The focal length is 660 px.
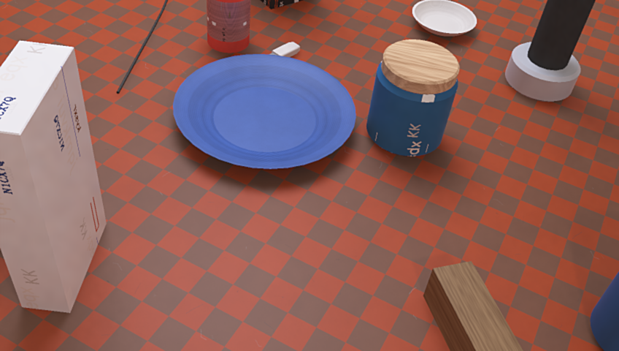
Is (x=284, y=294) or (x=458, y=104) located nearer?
(x=284, y=294)

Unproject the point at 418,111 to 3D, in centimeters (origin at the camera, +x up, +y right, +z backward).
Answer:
(6.1, 10.4, -62.4)

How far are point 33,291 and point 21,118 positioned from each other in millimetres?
159

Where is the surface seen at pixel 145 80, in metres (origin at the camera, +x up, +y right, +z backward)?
(0.104, -0.180, -0.723)

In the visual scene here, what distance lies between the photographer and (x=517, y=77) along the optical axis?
0.760 m

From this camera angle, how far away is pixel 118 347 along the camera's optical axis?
0.488 meters

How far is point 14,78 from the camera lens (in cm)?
41.6

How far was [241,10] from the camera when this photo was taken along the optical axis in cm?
74.3

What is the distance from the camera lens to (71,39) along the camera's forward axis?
76.5cm

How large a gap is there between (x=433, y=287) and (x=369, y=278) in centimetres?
5.7

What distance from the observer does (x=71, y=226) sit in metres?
0.485

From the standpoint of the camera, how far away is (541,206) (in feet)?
2.090

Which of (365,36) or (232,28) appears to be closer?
(232,28)

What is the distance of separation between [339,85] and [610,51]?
1.287 ft

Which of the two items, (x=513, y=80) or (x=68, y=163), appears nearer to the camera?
(x=68, y=163)

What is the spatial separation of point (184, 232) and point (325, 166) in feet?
0.517

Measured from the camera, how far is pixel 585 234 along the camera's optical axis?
2.020ft
